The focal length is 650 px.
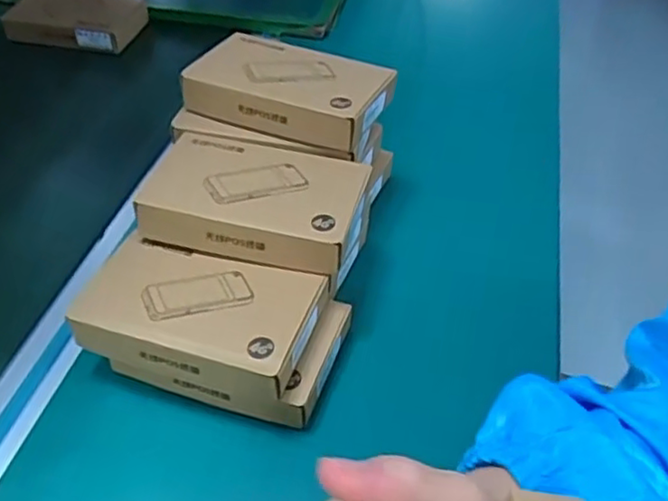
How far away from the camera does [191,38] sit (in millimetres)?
733

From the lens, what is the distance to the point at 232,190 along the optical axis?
403 mm

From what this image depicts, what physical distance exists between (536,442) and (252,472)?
0.17m

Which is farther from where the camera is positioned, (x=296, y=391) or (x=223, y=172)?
(x=223, y=172)

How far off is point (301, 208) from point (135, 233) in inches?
4.31

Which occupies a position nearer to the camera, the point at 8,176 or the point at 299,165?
the point at 299,165

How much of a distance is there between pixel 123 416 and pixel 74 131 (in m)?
0.42

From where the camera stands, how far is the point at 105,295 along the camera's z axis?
1.253 ft

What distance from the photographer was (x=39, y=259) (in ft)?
2.38

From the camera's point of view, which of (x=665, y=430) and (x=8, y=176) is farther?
(x=8, y=176)

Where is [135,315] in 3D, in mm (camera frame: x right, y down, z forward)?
(-112, 36, 370)

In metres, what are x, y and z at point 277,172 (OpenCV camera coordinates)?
(-0.037, -0.050, 0.418)

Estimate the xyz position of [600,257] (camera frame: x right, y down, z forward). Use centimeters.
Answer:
(92.1, 2.3, 222.5)

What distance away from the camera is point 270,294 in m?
0.38

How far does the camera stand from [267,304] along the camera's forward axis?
1.226 feet

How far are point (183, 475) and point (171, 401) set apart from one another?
44mm

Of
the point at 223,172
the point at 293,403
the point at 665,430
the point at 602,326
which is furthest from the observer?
the point at 602,326

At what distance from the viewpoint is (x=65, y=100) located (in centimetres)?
71.8

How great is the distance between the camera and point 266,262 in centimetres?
39.2

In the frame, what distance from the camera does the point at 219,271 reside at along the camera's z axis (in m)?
0.39

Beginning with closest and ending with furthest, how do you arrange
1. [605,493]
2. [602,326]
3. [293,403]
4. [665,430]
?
[605,493] < [665,430] < [293,403] < [602,326]

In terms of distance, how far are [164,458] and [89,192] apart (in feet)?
1.32

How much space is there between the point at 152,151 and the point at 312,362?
39.0 cm
